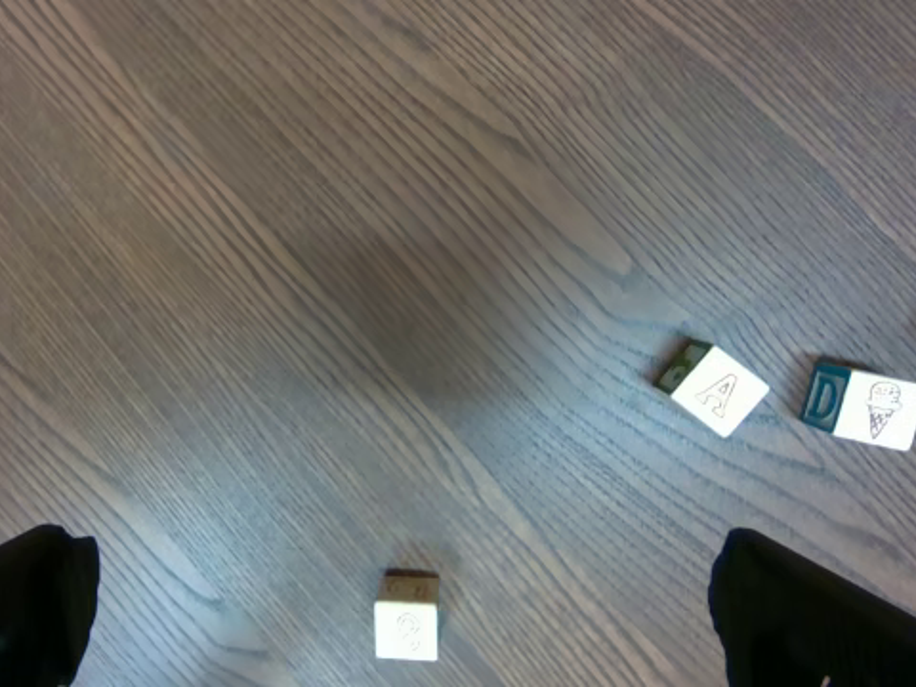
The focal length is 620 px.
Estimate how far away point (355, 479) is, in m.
0.328
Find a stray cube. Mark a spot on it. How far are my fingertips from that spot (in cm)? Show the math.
Where the fingertips would meet: at (374, 564), depth ~ 9.5 cm
Stray cube: at (405, 607), depth ~ 30.1 cm
Ahead = object depth - fingertip depth = 30.1 - 9.5 = 20.6 cm
Right of the fingertips ~ 1.3 cm
Down from the fingertips ~ 9.4 cm
Straight-line distance = sqrt(ahead**2 + right**2 + down**2) = sqrt(20.6**2 + 1.3**2 + 9.4**2) = 22.7 cm
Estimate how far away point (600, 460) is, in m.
0.308
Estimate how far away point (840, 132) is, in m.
0.278
